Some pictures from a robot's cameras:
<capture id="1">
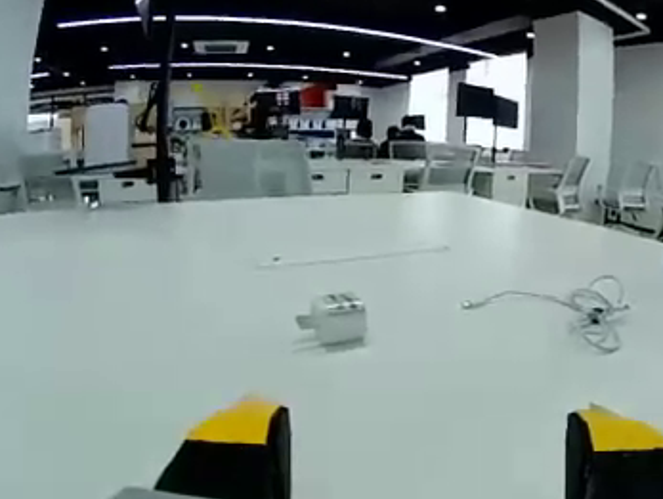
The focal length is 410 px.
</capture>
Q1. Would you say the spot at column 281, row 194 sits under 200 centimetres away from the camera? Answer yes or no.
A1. Yes

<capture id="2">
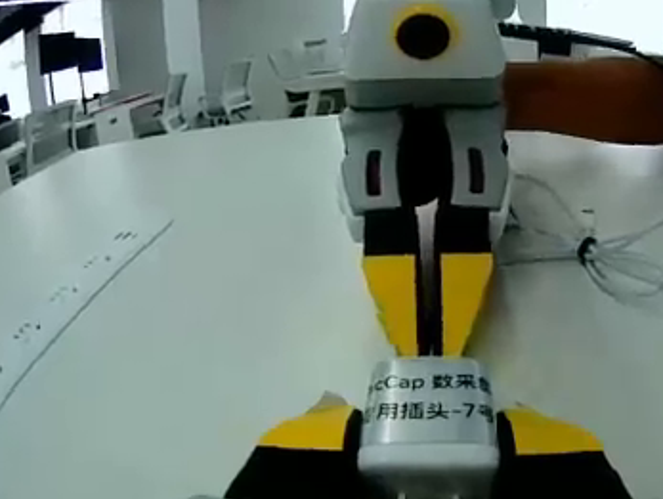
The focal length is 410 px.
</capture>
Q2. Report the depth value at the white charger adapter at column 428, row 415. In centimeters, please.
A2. 9.1 centimetres

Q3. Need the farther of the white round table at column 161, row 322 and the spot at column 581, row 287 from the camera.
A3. The white round table at column 161, row 322

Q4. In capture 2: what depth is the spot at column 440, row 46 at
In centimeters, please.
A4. 15.8 centimetres

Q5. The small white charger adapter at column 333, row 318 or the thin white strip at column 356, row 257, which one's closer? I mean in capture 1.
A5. The small white charger adapter

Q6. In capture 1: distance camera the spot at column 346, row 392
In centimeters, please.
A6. 26.6 centimetres

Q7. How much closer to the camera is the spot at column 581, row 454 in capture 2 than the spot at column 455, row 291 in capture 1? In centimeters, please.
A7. 37.4 centimetres

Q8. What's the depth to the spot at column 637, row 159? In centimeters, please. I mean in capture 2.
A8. 34.0 centimetres

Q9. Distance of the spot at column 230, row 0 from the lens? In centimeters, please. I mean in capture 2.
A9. 431.7 centimetres

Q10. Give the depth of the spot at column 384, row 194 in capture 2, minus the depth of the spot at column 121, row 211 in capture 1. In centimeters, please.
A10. -77.7 centimetres

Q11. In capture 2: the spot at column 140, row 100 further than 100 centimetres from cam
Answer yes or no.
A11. Yes

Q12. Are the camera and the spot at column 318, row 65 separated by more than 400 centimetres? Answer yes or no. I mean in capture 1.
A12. Yes

